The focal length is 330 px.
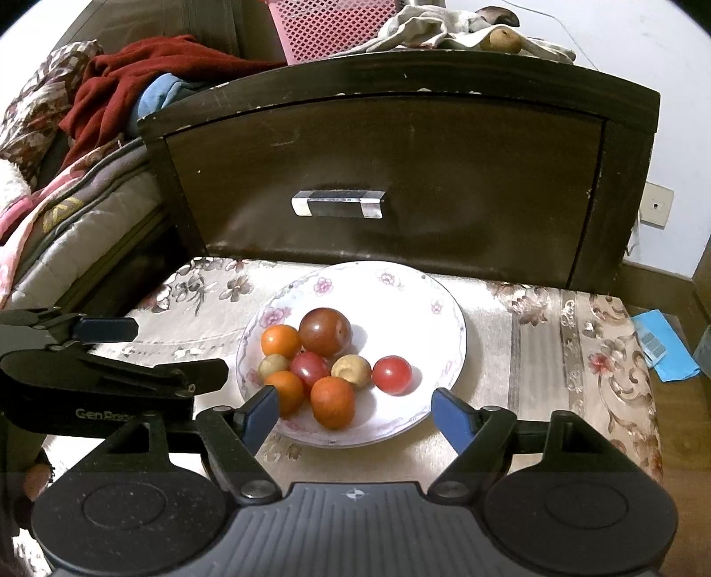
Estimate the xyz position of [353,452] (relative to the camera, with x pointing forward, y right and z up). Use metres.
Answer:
(0.217, -0.004, -0.098)

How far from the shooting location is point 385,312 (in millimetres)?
291

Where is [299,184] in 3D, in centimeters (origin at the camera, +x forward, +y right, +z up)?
(30.4, -5.8, 12.7)

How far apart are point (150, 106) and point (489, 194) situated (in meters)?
0.444

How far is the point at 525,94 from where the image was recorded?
0.174 meters

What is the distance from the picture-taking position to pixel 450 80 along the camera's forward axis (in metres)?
0.188

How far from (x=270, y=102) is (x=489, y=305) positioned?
272mm

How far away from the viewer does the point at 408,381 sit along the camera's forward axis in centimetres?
22.4

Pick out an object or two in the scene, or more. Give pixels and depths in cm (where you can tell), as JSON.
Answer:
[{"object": "blue packet", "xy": [662, 351]}, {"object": "white flowered plate", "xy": [421, 311], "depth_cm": 27.6}, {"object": "red garment", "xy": [120, 88], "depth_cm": 29.8}, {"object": "clear handle", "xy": [337, 203]}, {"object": "red cherry tomato", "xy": [390, 375], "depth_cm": 22.4}]

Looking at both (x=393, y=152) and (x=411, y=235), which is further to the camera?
(x=411, y=235)

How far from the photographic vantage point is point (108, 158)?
310 mm

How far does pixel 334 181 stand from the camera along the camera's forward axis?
0.290m

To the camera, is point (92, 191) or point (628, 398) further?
point (92, 191)

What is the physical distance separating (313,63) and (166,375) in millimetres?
249

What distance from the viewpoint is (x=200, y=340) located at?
1.046 feet

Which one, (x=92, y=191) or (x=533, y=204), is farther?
(x=92, y=191)

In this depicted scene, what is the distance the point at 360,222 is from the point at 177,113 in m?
0.247

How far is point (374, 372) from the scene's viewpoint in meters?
0.233
